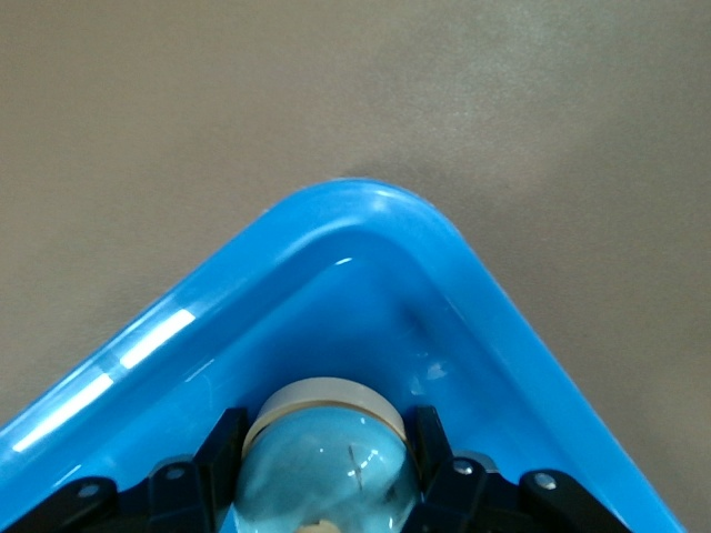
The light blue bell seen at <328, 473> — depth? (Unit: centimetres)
Looks like 12 cm.

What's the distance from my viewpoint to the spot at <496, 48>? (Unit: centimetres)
The camera is 14 cm from the spot at <496, 48>.

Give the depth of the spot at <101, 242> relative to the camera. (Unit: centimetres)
15 cm or so.

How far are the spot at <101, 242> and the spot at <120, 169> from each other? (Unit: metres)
I get 0.03 m.

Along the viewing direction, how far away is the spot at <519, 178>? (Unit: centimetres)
That's 15 cm.

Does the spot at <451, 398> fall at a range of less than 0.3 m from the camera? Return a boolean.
True

